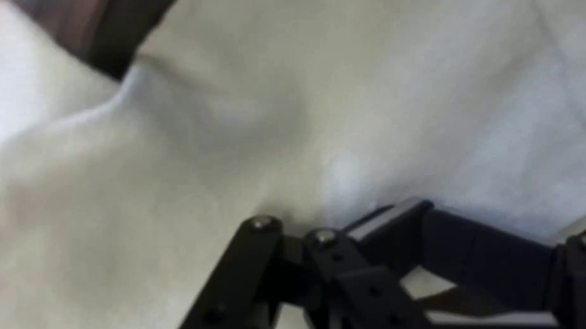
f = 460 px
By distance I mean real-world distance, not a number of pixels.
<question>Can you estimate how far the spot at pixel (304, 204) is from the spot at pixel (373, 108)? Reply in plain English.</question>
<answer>That's roughly 35 mm.</answer>
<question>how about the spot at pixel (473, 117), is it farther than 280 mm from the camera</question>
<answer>no</answer>
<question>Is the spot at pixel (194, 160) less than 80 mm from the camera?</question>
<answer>no</answer>
